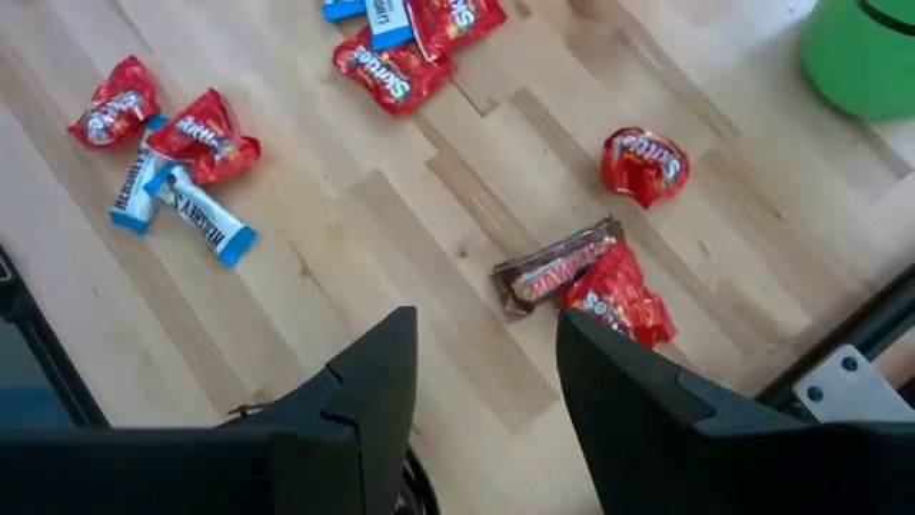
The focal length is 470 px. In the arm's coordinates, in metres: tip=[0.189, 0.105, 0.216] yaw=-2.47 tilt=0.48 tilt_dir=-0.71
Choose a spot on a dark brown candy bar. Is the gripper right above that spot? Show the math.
Dark brown candy bar: at (532, 278)
Spot straight below the gripper: (500, 313)
Offset right in the image ≈ 0.022 m
Offset up in the image ≈ 0.025 m
Image right, in the arm's axes = (cos(yaw), sin(yaw)) = (cos(-2.47), sin(-2.47)) = (-0.783, -0.622)
Image up, in the arm's axes = (-sin(yaw), cos(yaw)) = (0.622, -0.783)
Move = offset right · image right + offset up · image up = 0.022 · (-0.783, -0.622) + 0.025 · (0.622, -0.783) = (-0.002, -0.033) m
New position = tip + move = (0.189, 0.105) + (-0.002, -0.033) = (0.187, 0.072) m
Length of the move = √((-0.002)² + (-0.033)²) = 0.033 m
Lined up (within 0.02 m)? 0.033 ≥ 0.02, so no
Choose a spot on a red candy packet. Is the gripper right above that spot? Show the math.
Red candy packet: at (125, 105)
Spot straight below the gripper: (500, 313)
Offset right in the image ≈ -0.292 m
Offset up in the image ≈ 0.163 m
Image right, in the arm's axes = (cos(yaw), sin(yaw)) = (cos(-2.47), sin(-2.47)) = (-0.783, -0.622)
Image up, in the arm's axes = (-sin(yaw), cos(yaw)) = (0.622, -0.783)
Move = offset right · image right + offset up · image up = -0.292 · (-0.783, -0.622) + 0.163 · (0.622, -0.783) = (0.330, 0.054) m
New position = tip + move = (0.189, 0.105) + (0.330, 0.054) = (0.519, 0.159) m
Length of the move = √(0.330² + 0.054²) = 0.334 m
Lined up (within 0.02 m)? 0.334 ≥ 0.02, so no
